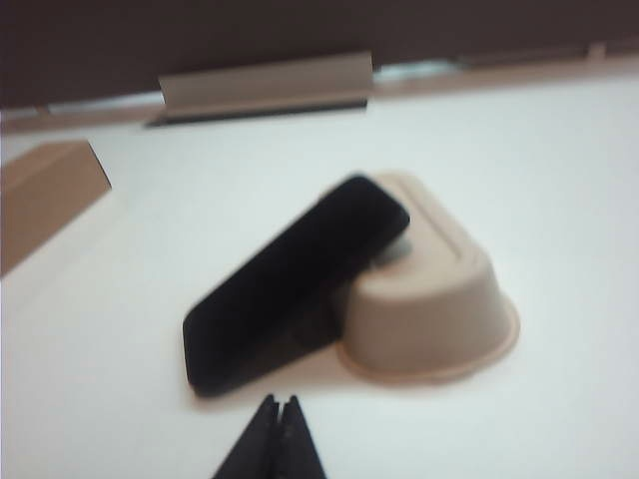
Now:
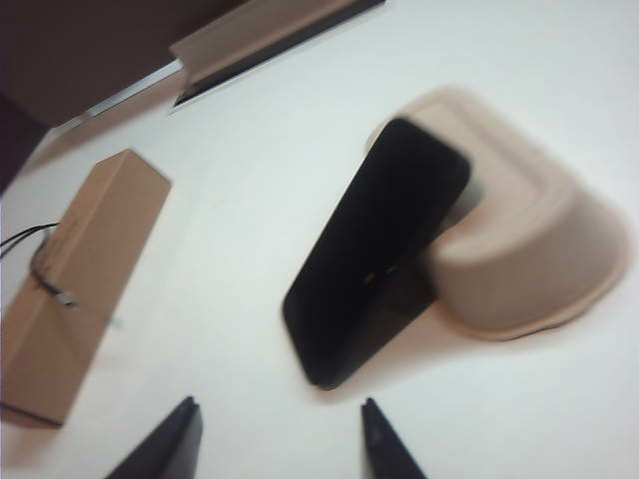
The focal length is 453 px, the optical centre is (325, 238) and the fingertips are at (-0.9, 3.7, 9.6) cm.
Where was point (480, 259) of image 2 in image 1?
[395, 300]
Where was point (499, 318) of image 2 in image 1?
[392, 362]
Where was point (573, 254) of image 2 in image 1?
[471, 321]
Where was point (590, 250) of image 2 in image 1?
[485, 323]
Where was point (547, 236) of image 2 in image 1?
[456, 295]
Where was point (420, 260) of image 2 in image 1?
[338, 296]
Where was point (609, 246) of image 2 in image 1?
[500, 326]
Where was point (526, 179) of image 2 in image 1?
[449, 248]
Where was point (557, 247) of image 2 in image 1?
[461, 309]
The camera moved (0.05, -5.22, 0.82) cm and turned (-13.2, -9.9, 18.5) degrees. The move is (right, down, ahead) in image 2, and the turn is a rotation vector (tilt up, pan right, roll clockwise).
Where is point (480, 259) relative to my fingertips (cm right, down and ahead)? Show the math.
In image 1: (395, 300)
Lens distortion: small
Corrected for the turn = (395, 300) rotated by (13.2, 9.9, -18.5) degrees = (477, 157)
Disparity in y = 157 - 259 = -102 px
Pixels from centre = 157 - 238 = -81 px
Depth = (focal length * move down - pixels from centre * move ahead) / disparity = (453 * (-5.22) - (-81) * 0.82) / (-102) = (-2364.66 - (-66.42)) / (-102) = -2298.24 / (-102) = 22.5 cm
Right of the camera = (x - centre x) * depth / focal length = (480 - 325) * 22.5 / 453 = 7.7 cm
Down from the camera = (y - centre y) * depth / focal length = (259 - 238) * 22.5 / 453 = 1.0 cm
Offset = (right, down, depth) - fingertips = (7.7, 1.0, 22.5) - (-0.9, 3.7, 9.6) = (8.6, -2.7, 12.9) cm
Is that point where the fingertips would close? no
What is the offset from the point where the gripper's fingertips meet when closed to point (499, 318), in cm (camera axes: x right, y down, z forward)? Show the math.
In image 1: (392, 362)
Lens distortion: small
Corrected for the turn = (392, 362) rotated by (13.2, 9.9, -18.5) degrees = (491, 219)
Disparity in y = 219 - 318 = -99 px
Pixels from centre = 219 - 238 = -19 px
Depth = (focal length * move down - pixels from centre * move ahead) / disparity = (453 * (-5.22) - (-19) * 0.82) / (-99) = (-2364.66 - (-15.58)) / (-99) = -2349.08 / (-99) = 23.7 cm
Right of the camera = (x - centre x) * depth / focal length = (499 - 325) * 23.7 / 453 = 9.1 cm
Down from the camera = (y - centre y) * depth / focal length = (318 - 238) * 23.7 / 453 = 4.2 cm
Offset = (right, down, depth) - fingertips = (9.1, 4.2, 23.7) - (-0.9, 3.7, 9.6) = (10.0, 0.5, 14.1) cm
Is that point where the fingertips would close? no
